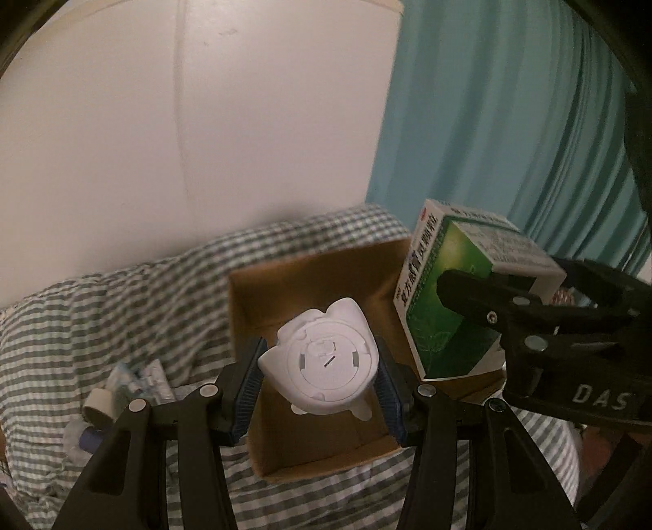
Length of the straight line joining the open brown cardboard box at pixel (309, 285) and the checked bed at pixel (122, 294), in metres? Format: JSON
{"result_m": 0.273}

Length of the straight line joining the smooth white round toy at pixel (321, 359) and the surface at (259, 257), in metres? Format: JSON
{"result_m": 0.258}

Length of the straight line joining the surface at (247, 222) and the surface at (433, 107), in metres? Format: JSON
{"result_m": 0.499}

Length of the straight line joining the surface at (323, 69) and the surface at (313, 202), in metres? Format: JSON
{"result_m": 0.230}

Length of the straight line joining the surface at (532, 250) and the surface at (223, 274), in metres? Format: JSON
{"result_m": 0.322}

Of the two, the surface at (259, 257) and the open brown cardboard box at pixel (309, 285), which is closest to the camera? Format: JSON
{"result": "open brown cardboard box at pixel (309, 285)"}

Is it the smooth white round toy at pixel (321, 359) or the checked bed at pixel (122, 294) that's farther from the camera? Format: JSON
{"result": "checked bed"}

